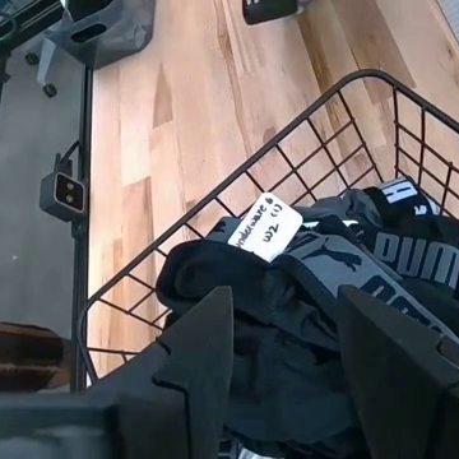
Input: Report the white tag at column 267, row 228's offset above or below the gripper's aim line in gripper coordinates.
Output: down 4 centimetres
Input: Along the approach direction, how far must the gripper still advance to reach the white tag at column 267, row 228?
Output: 17 centimetres
